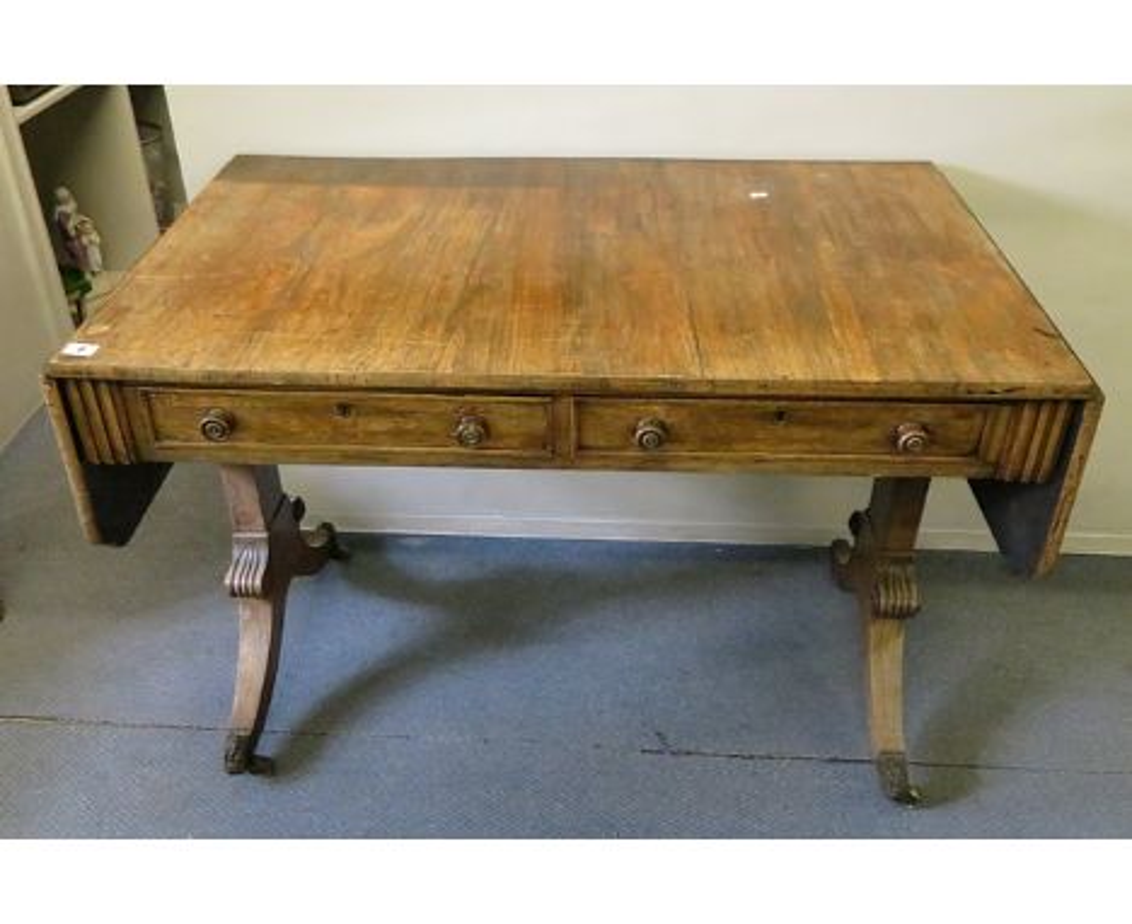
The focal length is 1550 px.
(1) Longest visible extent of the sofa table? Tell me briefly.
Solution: around 1.08 m
